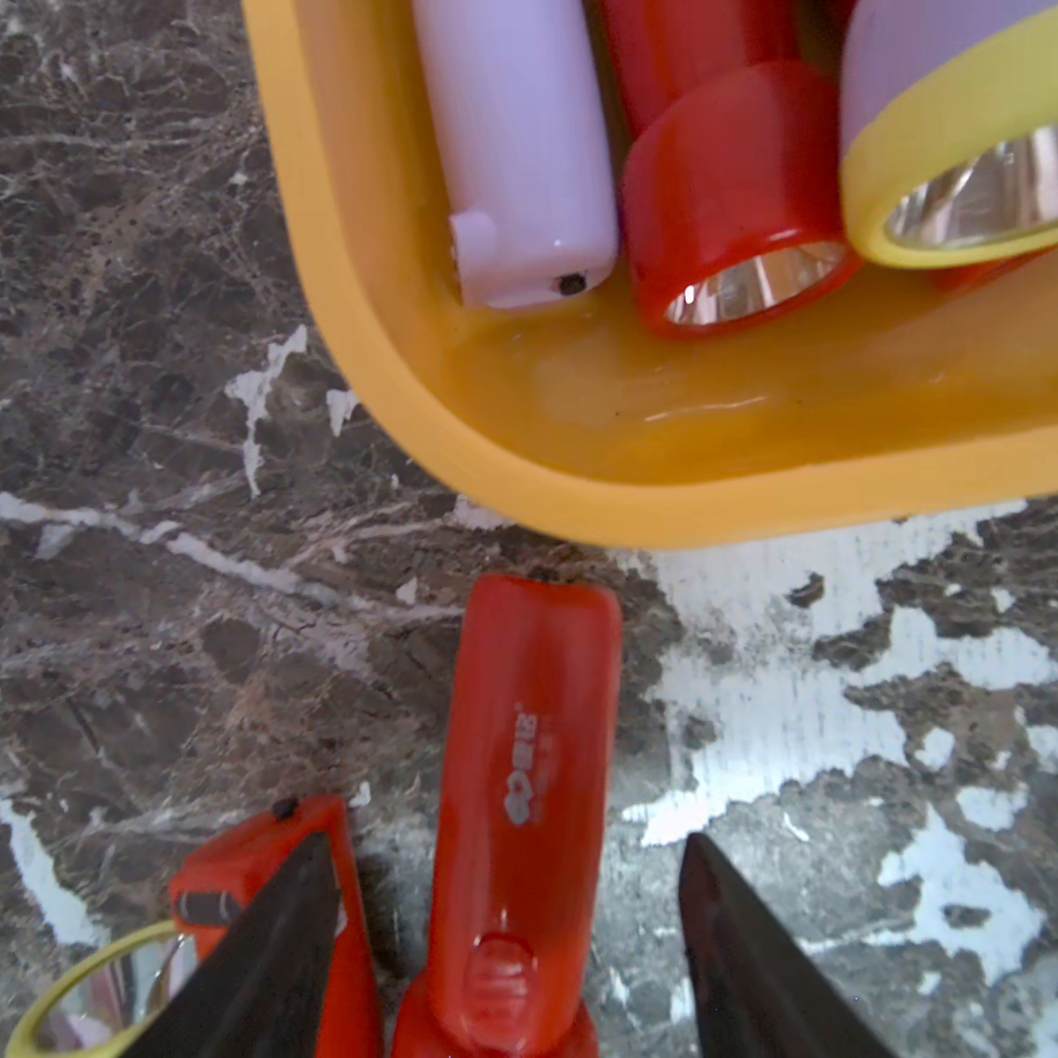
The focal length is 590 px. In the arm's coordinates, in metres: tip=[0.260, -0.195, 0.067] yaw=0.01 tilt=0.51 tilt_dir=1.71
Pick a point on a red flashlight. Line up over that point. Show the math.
Red flashlight: pixel (528, 735)
Going straight down, the gripper lands at: (513, 810)
Offset right in the image: about 0.003 m
Offset up in the image: about 0.013 m
Image right, in the arm's axes = (cos(yaw), sin(yaw)) = (cos(0.01), sin(0.01)) = (1.000, 0.010)
Image up, in the arm's axes = (-sin(yaw), cos(yaw)) = (-0.010, 1.000)
Move = offset right * image right + offset up * image up = 0.003 * (1.000, 0.010) + 0.013 * (-0.010, 1.000) = (0.003, 0.013) m
Goal = tip + move = (0.260, -0.195) + (0.003, 0.013) = (0.263, -0.182) m
Length of the move = sqrt(0.003^2 + 0.013^2) = 0.013 m
Lined up before the move (within 0.02 m)? 0.013 < 0.02, so yes
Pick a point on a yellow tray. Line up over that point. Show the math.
Yellow tray: pixel (592, 512)
Going straight down, the gripper lands at: (513, 810)
Offset right in the image: about 0.014 m
Offset up in the image: about 0.051 m
Image right, in the arm's axes = (cos(yaw), sin(yaw)) = (cos(0.01), sin(0.01)) = (1.000, 0.010)
Image up, in the arm's axes = (-sin(yaw), cos(yaw)) = (-0.010, 1.000)
Move = offset right * image right + offset up * image up = 0.014 * (1.000, 0.010) + 0.051 * (-0.010, 1.000) = (0.013, 0.051) m
Goal = tip + move = (0.260, -0.195) + (0.013, 0.051) = (0.273, -0.144) m
Length of the move = sqrt(0.013^2 + 0.051^2) = 0.053 m
Lined up before the move (within 0.02 m)? 0.053 >= 0.02, so no
